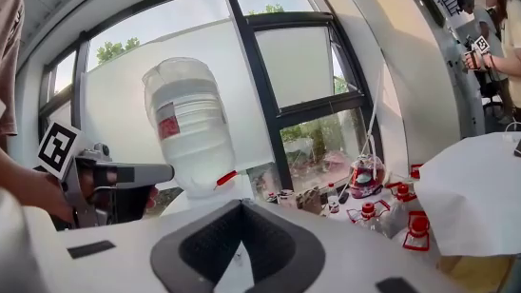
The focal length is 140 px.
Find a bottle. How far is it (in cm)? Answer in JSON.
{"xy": [184, 126], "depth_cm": 40.4}
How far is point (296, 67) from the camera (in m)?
1.085
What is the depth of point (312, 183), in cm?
121.1
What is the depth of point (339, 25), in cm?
97.6
